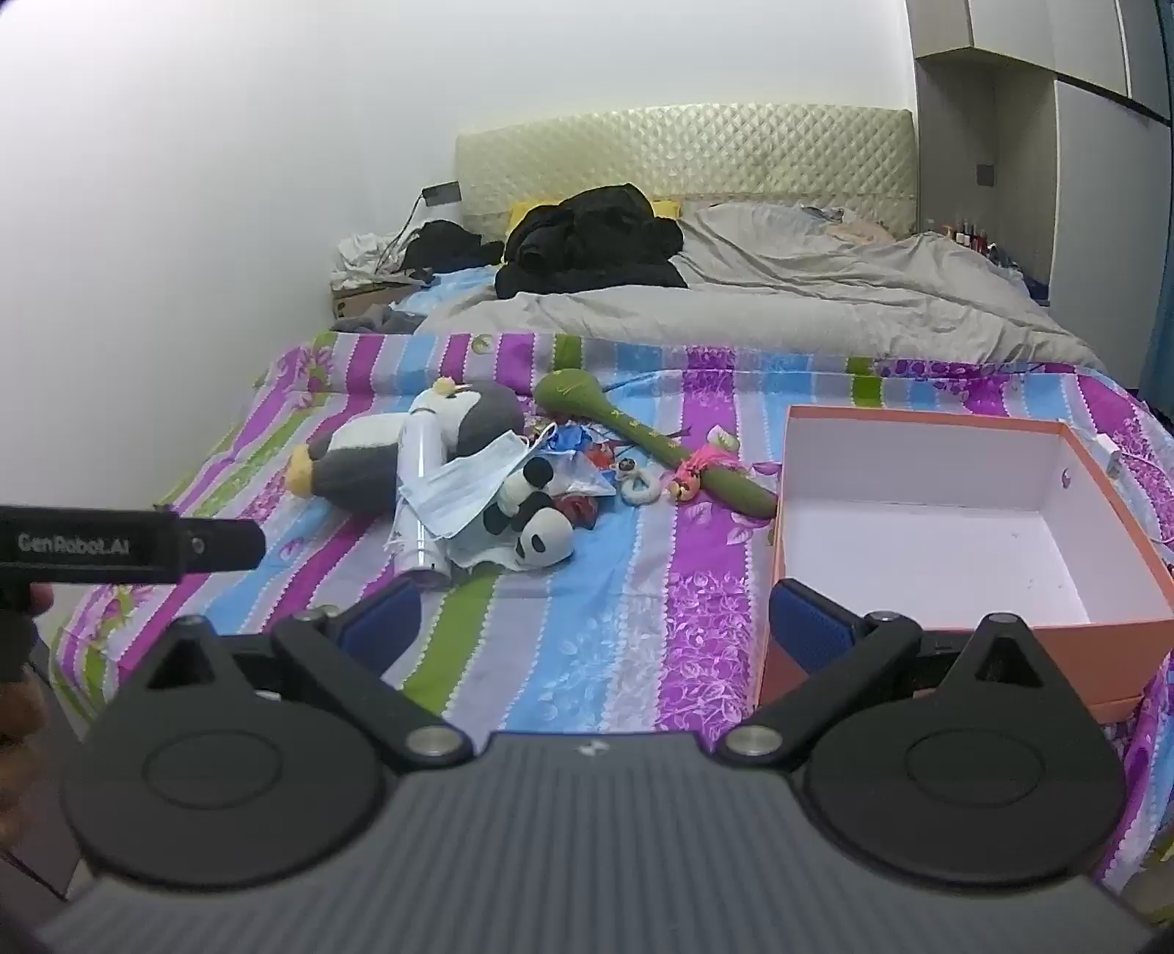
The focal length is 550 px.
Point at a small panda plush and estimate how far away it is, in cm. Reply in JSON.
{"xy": [536, 522], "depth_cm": 53.1}
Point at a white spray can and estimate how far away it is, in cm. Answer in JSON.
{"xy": [423, 554], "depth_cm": 52.0}
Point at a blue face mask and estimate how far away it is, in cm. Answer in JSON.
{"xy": [470, 489], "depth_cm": 57.8}
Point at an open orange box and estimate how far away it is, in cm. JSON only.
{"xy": [952, 557], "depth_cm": 45.9}
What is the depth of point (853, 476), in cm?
54.9
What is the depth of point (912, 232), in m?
1.74
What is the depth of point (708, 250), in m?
1.19
